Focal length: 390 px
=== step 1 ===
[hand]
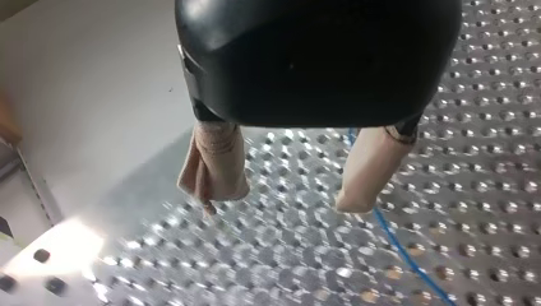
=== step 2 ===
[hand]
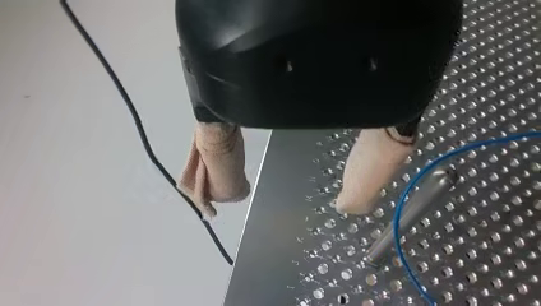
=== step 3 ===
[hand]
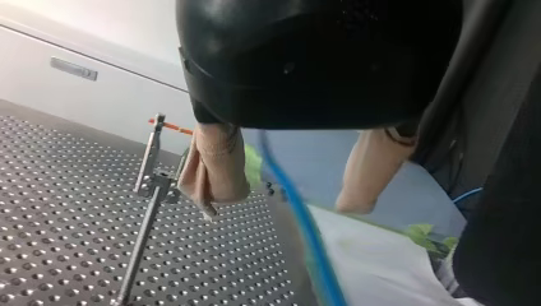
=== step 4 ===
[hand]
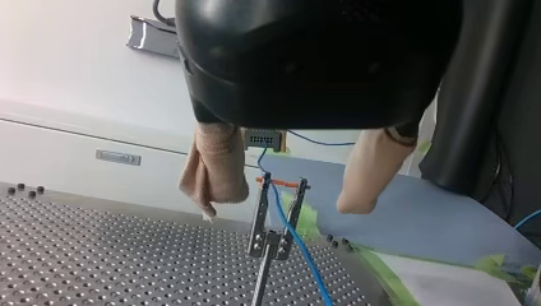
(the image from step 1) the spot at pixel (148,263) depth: 0.3 m
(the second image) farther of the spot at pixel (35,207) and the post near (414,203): the spot at pixel (35,207)
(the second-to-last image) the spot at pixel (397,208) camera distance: 0.9 m
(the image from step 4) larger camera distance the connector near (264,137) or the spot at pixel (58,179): the spot at pixel (58,179)
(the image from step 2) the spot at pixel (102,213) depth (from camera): 1.1 m
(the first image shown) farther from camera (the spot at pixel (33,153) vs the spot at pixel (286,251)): the spot at pixel (33,153)
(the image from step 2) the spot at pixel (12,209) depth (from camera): 1.1 m
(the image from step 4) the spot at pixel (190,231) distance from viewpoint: 0.6 m
